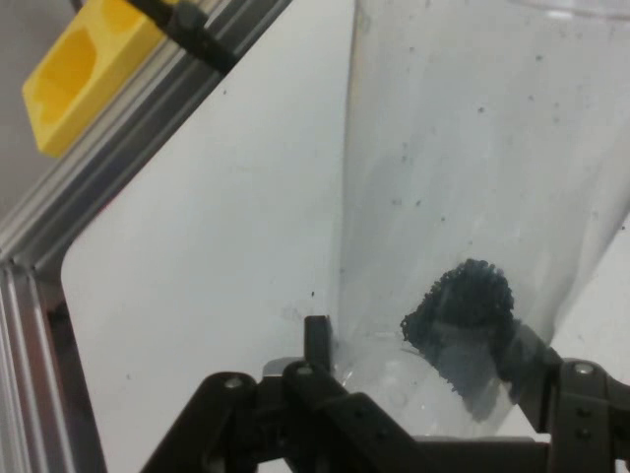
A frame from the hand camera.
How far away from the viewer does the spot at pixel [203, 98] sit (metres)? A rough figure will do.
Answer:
0.71
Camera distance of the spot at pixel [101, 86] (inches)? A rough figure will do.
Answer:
29
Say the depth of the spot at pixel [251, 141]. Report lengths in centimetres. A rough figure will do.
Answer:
50
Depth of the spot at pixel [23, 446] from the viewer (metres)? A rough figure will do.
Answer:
0.61
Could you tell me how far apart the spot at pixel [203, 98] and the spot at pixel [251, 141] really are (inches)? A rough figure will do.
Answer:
10
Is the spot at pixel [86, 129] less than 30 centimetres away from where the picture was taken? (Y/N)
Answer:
N
